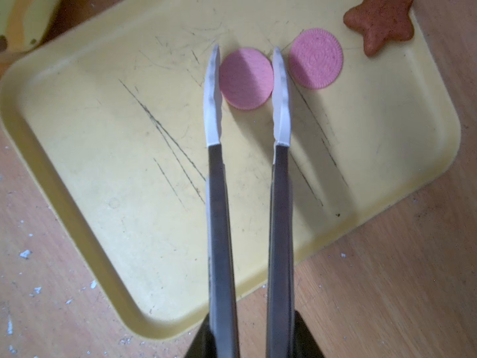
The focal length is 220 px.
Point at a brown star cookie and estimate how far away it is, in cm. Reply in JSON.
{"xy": [379, 24], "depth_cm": 16.8}
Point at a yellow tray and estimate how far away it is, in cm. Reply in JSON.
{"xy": [132, 179], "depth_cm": 17.4}
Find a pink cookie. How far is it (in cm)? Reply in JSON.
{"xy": [246, 78], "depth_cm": 16.9}
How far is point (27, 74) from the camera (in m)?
0.16
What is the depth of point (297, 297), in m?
0.19
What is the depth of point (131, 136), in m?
0.17
